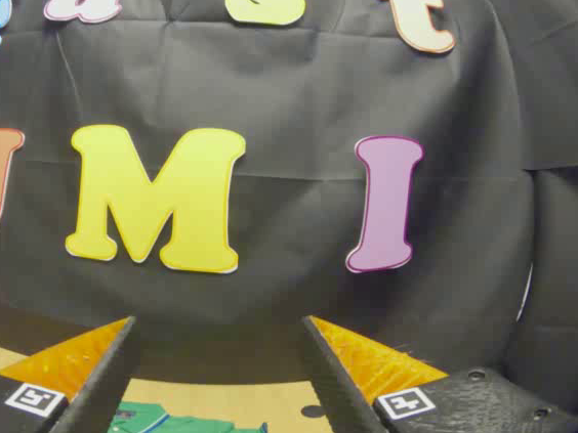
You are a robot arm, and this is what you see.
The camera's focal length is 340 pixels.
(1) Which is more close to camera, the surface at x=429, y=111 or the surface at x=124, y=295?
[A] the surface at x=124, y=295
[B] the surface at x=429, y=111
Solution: A
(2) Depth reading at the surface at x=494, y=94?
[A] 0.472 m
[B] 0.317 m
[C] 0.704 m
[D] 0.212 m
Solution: C
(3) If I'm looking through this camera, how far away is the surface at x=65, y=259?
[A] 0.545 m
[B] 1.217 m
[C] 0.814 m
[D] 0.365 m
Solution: A
